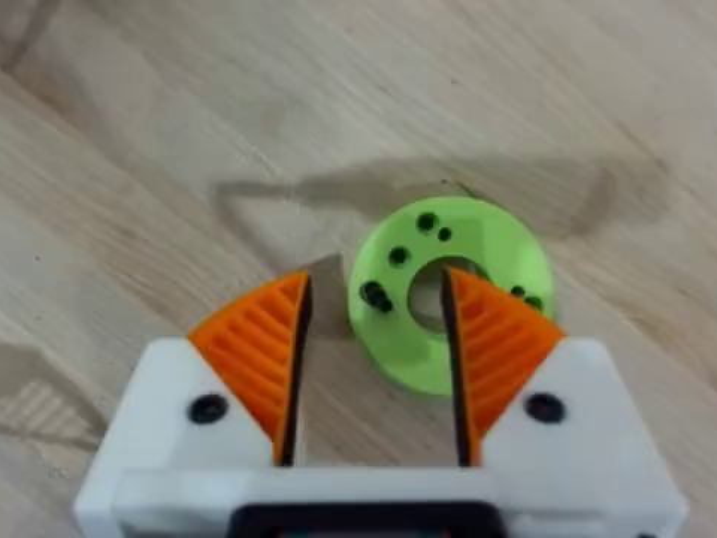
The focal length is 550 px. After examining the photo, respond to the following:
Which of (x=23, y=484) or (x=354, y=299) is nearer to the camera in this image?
(x=354, y=299)

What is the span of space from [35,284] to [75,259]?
23mm

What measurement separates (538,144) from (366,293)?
0.343 ft

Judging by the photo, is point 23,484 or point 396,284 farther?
point 23,484

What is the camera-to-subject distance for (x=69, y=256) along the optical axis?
0.257 metres

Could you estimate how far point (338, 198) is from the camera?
0.252 meters

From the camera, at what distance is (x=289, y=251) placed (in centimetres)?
25.4

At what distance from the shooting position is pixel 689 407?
0.257 metres

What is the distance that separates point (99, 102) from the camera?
25.1 centimetres

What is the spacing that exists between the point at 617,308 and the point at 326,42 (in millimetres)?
182

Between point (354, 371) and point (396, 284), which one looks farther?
point (354, 371)

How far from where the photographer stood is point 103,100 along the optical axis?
0.251 m

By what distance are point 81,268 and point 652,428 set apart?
11.00 inches

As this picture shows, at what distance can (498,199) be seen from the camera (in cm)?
25.0

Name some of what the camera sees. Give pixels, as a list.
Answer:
- bright green ring [475,241]

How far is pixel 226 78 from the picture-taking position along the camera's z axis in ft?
0.817

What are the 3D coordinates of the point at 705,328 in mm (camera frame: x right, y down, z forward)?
(162, 27, 253)

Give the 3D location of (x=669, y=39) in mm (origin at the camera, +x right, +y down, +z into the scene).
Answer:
(140, -103, 243)
